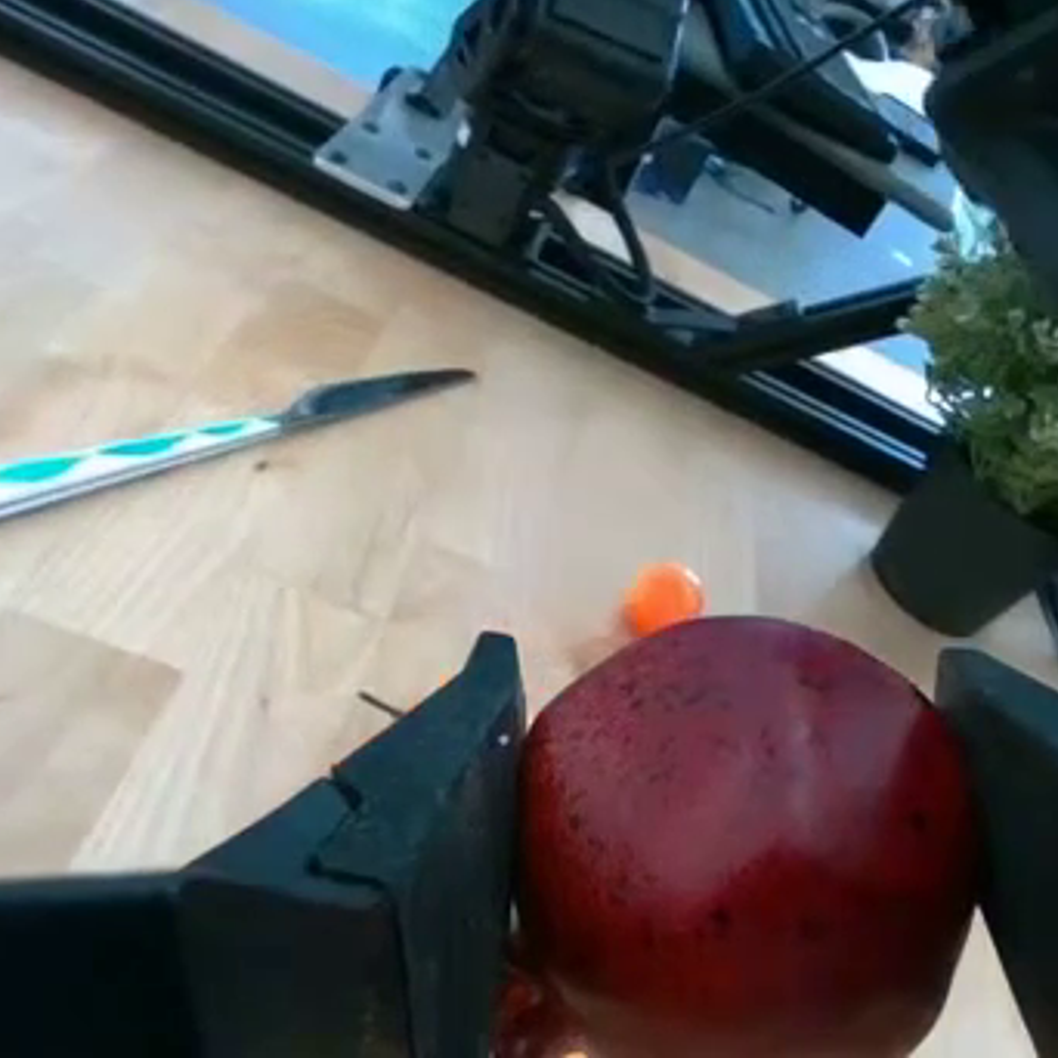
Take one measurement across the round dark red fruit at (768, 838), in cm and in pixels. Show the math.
Actual size ~ 4.0 cm
Opposite edges: (521, 838), (972, 838)
Size in pixels = 972 - 521 = 451 px
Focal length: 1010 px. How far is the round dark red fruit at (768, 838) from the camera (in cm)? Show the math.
Depth = focal length * actual size / size in pixels = 1010 * 4.0 / 451 = 9.0 cm
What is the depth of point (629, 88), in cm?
45.2
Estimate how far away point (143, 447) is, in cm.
31.6
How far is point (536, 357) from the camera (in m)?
0.483
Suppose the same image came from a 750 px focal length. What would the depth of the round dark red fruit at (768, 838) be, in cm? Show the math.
Depth = focal length * actual size / size in pixels = 750 * 4.0 / 451 = 6.7 cm
